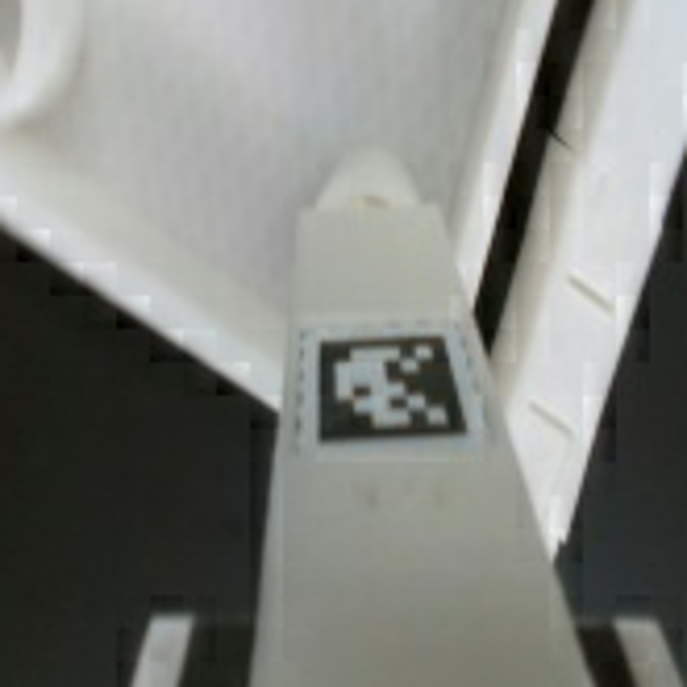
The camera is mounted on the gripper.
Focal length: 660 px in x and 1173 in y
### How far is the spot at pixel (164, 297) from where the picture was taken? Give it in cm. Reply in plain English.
I'd estimate 17.2 cm.

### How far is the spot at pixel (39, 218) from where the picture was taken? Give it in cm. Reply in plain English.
I'd estimate 17.1 cm.

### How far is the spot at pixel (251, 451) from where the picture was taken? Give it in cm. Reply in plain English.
I'd estimate 20.3 cm.

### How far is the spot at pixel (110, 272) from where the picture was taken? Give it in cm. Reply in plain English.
I'd estimate 17.0 cm.

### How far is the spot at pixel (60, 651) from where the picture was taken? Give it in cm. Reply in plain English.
I'd estimate 21.9 cm.

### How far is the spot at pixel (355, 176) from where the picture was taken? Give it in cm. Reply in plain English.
I'd estimate 17.8 cm.

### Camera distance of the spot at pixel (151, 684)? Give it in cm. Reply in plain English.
Somewhere near 8.7 cm.

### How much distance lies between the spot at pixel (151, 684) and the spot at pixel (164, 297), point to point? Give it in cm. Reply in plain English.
Approximately 9.2 cm.

